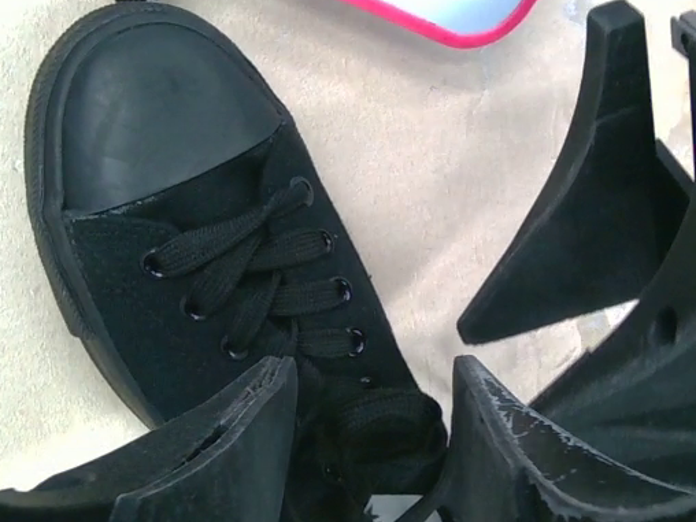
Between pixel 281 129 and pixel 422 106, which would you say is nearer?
pixel 281 129

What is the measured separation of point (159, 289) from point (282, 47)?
0.111 metres

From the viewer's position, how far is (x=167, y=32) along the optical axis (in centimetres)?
17.1

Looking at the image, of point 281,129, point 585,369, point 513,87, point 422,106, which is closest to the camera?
point 585,369

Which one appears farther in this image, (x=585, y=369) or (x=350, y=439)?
(x=350, y=439)

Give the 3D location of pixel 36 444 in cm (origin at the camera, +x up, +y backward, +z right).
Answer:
(-5.7, -19.0, -9.6)

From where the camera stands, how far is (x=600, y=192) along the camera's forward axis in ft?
0.580

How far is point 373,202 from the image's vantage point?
9.75 inches

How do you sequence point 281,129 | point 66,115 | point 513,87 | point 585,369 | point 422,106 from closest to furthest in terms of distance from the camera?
point 585,369 → point 66,115 → point 281,129 → point 422,106 → point 513,87

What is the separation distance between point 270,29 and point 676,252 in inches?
6.70

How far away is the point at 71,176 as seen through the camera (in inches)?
6.49

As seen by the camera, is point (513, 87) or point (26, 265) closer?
point (26, 265)

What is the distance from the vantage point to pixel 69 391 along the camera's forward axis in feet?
0.639

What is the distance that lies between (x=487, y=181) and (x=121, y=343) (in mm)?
177

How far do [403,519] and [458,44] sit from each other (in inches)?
6.81

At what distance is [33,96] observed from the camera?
0.546ft

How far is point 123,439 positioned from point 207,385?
0.044 metres

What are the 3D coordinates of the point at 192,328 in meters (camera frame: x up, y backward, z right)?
(-0.020, -0.176, -0.045)

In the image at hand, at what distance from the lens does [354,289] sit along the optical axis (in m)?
0.188

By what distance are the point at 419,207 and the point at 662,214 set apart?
0.105 m

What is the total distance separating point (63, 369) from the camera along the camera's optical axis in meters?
0.194

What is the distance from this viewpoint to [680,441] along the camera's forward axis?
0.456ft

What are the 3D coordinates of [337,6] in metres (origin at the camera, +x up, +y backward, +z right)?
(0.103, -0.241, -0.004)
